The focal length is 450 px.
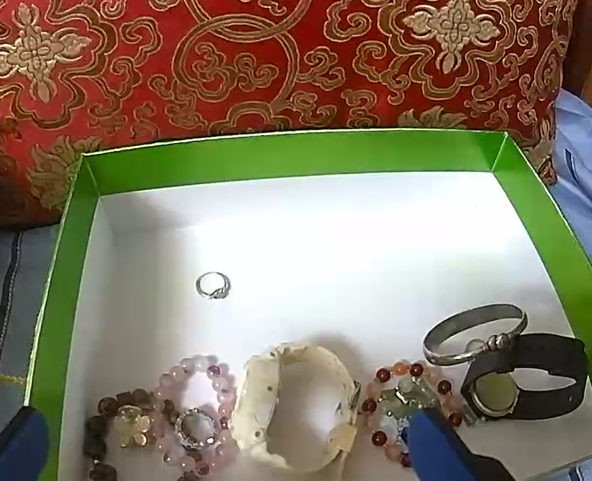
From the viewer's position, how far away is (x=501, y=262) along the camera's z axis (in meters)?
0.273

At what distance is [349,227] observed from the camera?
29.5 cm

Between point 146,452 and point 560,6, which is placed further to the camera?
point 560,6

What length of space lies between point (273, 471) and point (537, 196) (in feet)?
0.704

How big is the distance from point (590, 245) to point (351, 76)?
23.7 cm

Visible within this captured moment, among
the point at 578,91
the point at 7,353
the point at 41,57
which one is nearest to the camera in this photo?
the point at 41,57

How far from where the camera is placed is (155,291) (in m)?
0.256

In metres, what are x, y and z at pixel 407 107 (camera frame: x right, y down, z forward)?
(0.068, -0.079, 0.252)

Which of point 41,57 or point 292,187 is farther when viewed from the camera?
point 292,187

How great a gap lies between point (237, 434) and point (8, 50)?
22.5 centimetres

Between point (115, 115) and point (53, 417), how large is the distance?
158 millimetres

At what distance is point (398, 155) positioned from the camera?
0.889ft

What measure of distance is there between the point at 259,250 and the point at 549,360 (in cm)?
18.2

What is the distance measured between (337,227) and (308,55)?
0.385ft

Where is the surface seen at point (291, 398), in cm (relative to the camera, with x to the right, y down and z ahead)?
(-0.1, 8.0, 21.7)

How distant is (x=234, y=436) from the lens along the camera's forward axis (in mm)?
182

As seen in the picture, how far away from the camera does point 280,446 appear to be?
0.199 meters

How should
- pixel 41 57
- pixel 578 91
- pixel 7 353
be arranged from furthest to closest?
pixel 578 91
pixel 7 353
pixel 41 57

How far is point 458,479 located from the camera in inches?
3.23

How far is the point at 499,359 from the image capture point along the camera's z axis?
0.192m

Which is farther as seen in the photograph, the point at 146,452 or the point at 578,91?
the point at 578,91

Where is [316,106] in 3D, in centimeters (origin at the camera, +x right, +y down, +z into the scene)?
(1.3, -7.5, 24.3)

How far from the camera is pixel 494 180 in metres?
0.286
